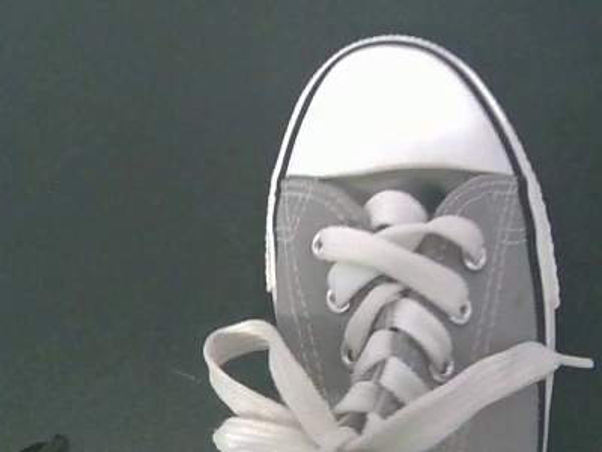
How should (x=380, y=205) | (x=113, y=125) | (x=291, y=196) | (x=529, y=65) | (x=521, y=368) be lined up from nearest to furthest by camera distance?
(x=521, y=368)
(x=380, y=205)
(x=291, y=196)
(x=529, y=65)
(x=113, y=125)

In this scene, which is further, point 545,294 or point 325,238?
point 545,294

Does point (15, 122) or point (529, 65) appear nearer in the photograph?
point (529, 65)

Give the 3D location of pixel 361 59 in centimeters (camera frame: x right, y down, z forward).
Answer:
(2.0, -5.4, 19.4)

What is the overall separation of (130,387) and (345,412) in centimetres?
10.7

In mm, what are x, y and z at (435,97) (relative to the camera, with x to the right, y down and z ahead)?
(41, -39, 183)

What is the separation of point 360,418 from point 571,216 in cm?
11.9

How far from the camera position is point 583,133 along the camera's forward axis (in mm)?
212

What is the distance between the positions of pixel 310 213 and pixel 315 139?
0.03 meters

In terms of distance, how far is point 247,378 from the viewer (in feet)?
0.67

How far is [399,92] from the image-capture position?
7.31 inches

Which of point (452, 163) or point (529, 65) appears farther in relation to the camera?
point (529, 65)

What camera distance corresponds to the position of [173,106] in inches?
9.68

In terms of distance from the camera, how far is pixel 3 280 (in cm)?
23.3

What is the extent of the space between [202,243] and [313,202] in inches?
2.48

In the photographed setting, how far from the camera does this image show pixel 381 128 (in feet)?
0.60

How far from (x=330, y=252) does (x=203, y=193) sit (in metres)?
0.08

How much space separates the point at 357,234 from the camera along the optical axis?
16.0cm

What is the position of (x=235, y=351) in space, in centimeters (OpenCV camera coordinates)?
(-2.0, 3.9, 17.9)

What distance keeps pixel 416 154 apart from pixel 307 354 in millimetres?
66

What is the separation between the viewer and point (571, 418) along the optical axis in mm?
181

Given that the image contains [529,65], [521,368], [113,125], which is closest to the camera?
[521,368]

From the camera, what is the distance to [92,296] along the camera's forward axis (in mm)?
224
